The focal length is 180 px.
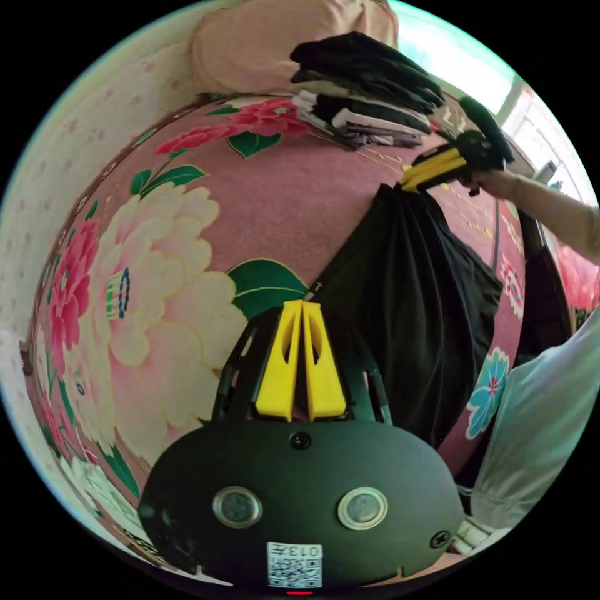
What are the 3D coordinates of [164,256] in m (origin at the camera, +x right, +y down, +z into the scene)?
(-0.270, -0.096, 0.277)

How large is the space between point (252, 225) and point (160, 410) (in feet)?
1.186

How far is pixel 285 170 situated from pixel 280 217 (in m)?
0.150

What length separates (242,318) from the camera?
0.242 meters

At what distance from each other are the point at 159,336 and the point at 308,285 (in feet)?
0.872

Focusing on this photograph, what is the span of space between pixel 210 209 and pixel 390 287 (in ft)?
1.191

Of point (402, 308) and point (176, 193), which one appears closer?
point (402, 308)

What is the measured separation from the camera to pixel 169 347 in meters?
0.234

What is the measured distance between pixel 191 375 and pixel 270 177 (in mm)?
407

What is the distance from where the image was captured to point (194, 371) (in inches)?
8.82

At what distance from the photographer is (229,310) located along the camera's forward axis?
0.246 m

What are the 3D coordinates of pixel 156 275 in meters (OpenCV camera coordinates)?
(-0.280, -0.058, 0.268)

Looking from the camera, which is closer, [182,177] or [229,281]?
[229,281]

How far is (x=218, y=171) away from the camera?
0.335 m

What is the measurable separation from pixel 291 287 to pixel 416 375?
222mm

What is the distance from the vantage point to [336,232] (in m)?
0.278

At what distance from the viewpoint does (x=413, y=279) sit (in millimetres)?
240

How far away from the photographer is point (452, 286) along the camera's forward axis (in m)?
0.233

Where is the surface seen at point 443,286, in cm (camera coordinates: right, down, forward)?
(23.9, -3.2, 24.0)

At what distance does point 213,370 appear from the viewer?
224 millimetres

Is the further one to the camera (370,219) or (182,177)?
(182,177)
